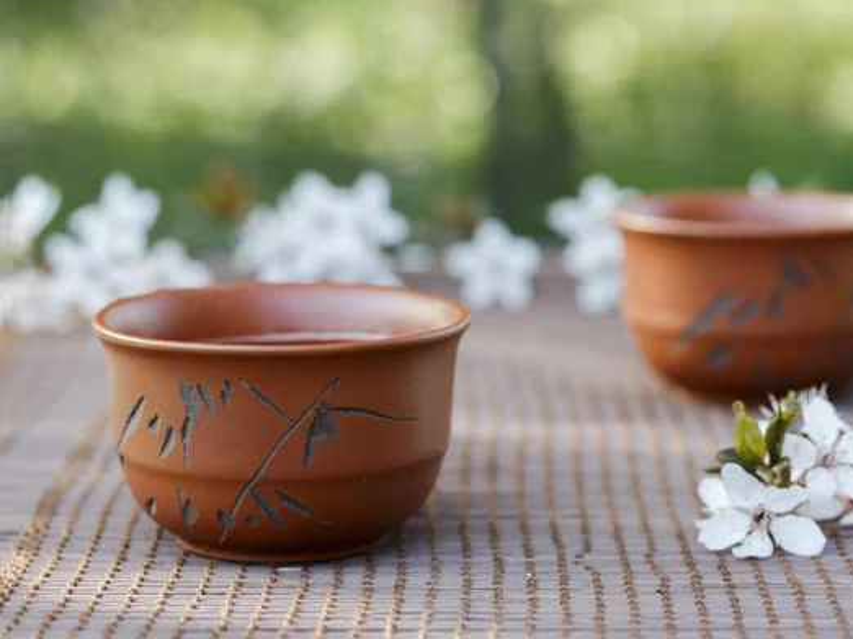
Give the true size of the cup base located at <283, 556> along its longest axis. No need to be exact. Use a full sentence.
A ruler laid along the cup base located at <283, 556> would read about 4 cm.
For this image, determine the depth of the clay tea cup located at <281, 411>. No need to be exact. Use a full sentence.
The depth of the clay tea cup located at <281, 411> is 43 cm.
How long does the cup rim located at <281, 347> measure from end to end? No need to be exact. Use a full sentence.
Along its longest axis, the cup rim located at <281, 347> measures 7 cm.
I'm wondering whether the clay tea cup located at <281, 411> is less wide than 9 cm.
yes
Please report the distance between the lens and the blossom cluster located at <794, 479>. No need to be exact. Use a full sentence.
The camera is separated from the blossom cluster located at <794, 479> by 46 cm.
